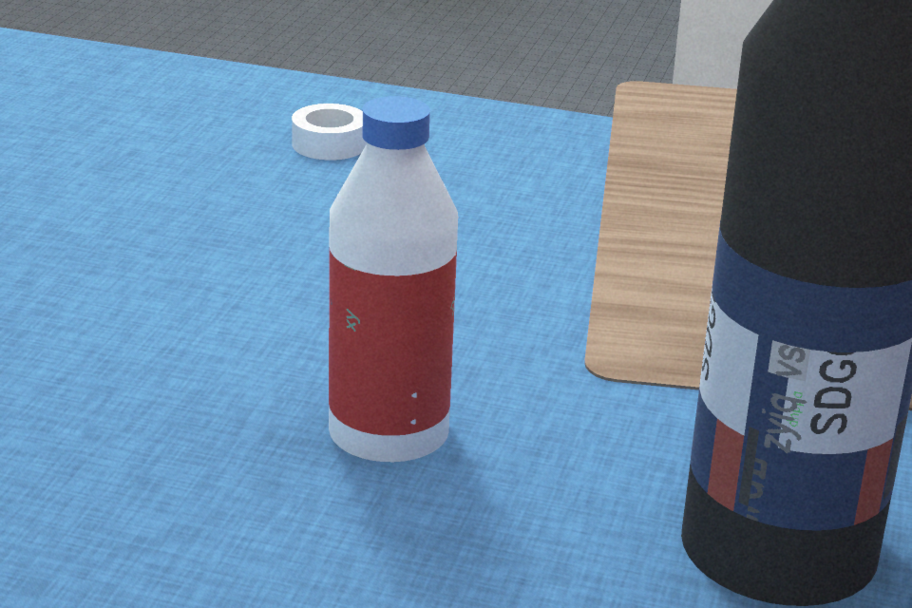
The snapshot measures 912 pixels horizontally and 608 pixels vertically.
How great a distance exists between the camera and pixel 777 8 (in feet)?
2.125

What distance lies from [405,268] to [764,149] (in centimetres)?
18.7

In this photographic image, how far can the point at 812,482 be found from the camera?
703 mm

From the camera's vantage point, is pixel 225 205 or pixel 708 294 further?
pixel 225 205

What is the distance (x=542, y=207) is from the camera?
3.505 feet

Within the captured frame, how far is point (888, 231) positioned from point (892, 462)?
0.119 meters

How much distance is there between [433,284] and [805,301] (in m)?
0.185

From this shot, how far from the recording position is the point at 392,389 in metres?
0.798

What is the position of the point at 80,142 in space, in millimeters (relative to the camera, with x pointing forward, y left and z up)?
(1127, 247, 106)

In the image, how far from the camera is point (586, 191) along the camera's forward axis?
1092mm

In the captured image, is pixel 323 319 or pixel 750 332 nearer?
pixel 750 332

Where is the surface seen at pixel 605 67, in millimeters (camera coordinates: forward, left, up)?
(3859, -336, 531)

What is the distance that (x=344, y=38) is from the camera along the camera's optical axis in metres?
3.960

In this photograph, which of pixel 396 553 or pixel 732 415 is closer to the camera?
pixel 732 415

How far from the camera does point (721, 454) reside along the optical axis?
0.720 metres

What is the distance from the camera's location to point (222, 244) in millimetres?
1008

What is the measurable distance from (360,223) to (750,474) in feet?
0.666

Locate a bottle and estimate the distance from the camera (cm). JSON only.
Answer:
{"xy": [391, 292], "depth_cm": 77.3}
